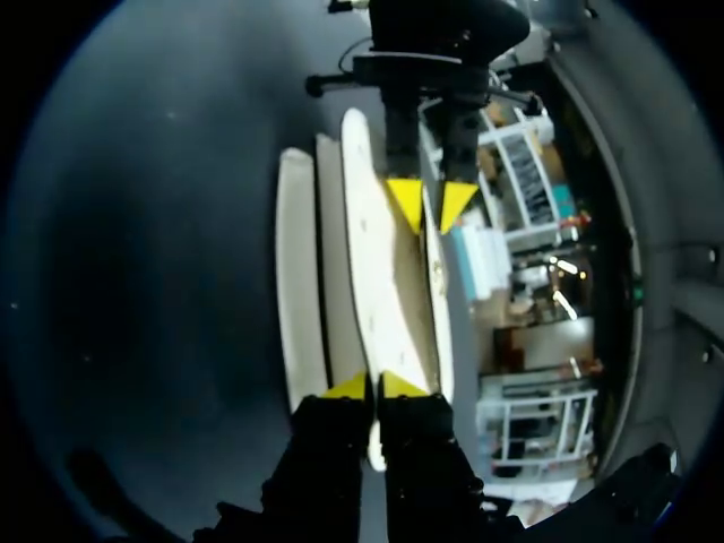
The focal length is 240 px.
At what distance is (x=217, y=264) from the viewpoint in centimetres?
10.2

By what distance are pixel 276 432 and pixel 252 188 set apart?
0.469 feet

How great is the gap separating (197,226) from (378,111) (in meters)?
0.321

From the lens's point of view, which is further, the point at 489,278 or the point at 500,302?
the point at 500,302

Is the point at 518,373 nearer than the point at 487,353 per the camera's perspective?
Yes

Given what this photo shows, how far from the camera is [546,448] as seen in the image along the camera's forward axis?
2338mm

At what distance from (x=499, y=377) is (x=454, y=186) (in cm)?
365.8

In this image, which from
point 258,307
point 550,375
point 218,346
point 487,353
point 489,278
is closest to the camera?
point 218,346

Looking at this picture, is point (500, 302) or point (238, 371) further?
point (500, 302)

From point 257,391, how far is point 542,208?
110.19 inches

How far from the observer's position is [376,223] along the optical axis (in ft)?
0.420

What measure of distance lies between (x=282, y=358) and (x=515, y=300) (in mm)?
4916

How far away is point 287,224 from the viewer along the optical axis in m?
0.140

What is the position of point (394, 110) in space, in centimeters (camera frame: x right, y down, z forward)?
(1.2, -10.1, 11.6)

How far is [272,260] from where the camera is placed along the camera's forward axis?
0.428 ft

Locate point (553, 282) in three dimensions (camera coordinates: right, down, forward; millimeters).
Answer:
(3347, 18, 3555)

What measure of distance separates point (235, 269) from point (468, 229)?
5.483 feet

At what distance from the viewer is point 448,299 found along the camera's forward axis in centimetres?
36.6

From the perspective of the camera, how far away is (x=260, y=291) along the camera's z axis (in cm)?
12.1

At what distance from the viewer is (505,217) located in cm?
243.1

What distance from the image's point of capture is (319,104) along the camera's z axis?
0.615 ft

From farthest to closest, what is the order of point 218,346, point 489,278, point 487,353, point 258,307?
point 487,353 → point 489,278 → point 258,307 → point 218,346

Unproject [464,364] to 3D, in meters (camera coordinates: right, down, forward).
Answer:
(0.162, 0.149, 0.390)
